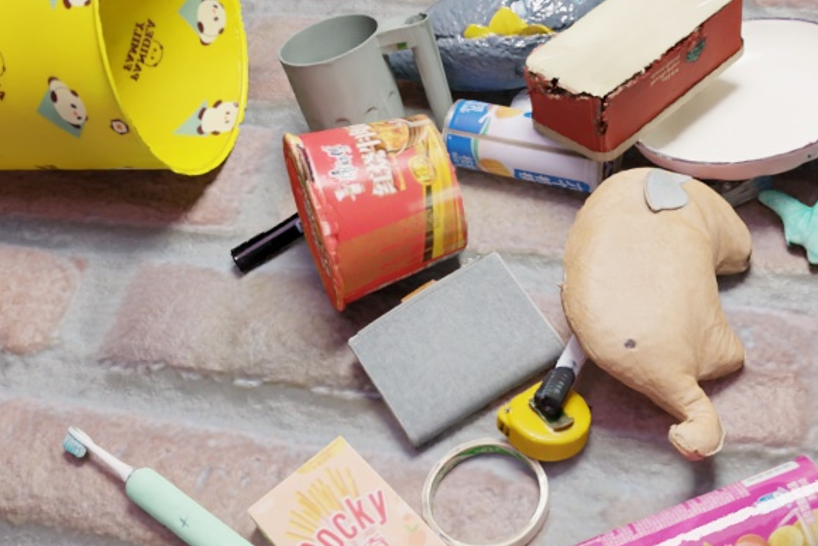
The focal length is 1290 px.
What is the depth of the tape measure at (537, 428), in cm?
88.0
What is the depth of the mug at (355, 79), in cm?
103.2
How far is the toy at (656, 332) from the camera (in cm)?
88.1
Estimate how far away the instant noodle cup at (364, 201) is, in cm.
96.7
